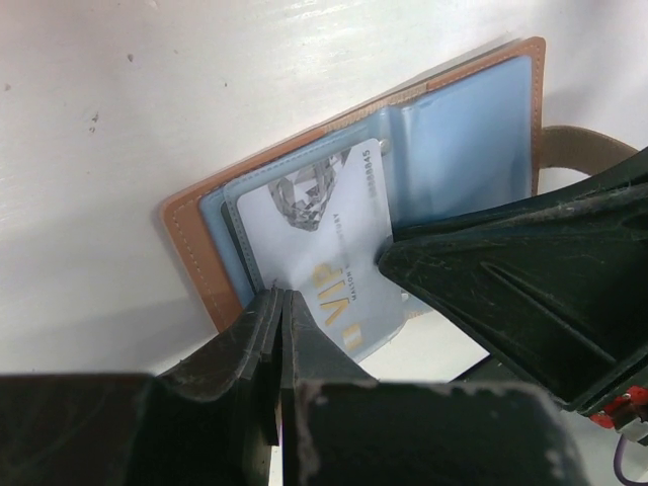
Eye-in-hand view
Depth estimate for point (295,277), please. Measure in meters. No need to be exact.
0.15 meters.
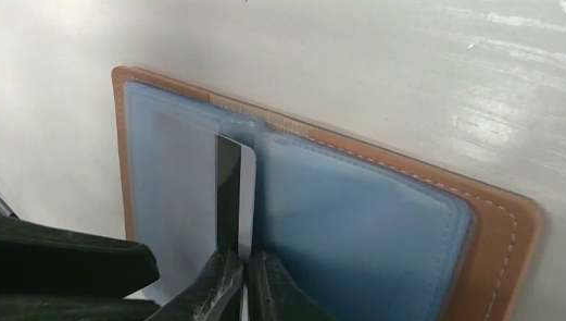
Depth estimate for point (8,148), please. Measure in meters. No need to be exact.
0.34 meters.
